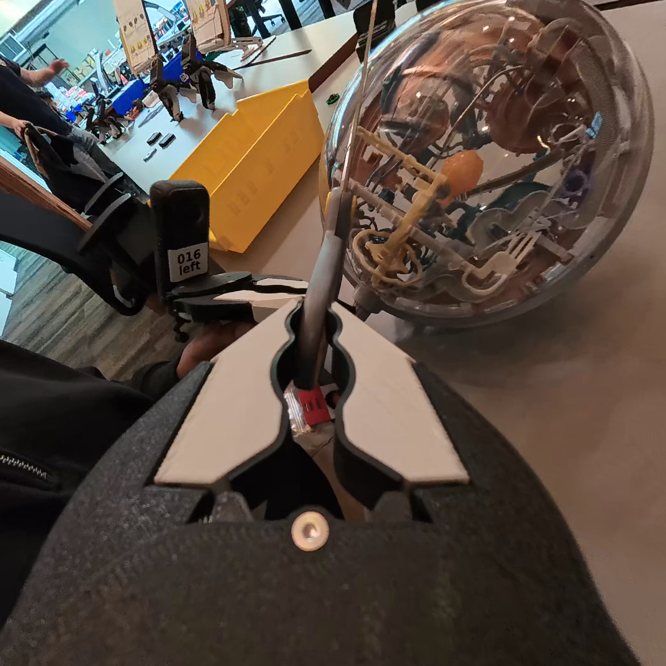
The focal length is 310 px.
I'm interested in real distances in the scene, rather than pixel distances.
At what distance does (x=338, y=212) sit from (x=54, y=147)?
8.368 ft

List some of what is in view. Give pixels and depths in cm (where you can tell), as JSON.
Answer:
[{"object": "person", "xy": [9, 100], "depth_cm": 194.2}, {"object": "yellow bin", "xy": [253, 161], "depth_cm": 46.9}, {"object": "grey table", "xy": [553, 404], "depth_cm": 22.9}, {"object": "clear plastic maze ball", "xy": [493, 161]}]

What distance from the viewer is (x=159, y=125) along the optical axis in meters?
1.34

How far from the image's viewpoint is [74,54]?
13.803 feet

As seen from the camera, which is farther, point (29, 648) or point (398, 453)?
point (398, 453)

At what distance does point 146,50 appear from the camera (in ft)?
5.95

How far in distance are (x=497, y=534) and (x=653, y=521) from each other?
0.669 feet

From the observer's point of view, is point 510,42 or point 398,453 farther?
point 510,42

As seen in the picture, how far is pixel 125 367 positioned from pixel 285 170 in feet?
6.08

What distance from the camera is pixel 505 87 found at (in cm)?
16.2

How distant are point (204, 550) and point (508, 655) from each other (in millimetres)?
44

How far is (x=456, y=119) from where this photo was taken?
0.551ft

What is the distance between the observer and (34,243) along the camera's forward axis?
0.92 m

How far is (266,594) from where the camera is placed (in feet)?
0.15

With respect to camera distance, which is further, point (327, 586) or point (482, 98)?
point (482, 98)

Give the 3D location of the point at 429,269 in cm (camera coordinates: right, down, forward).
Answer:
(5.5, -3.6, 18.5)

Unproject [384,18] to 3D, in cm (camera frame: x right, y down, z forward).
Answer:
(9.7, -59.6, 60.4)

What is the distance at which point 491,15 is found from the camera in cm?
16.0
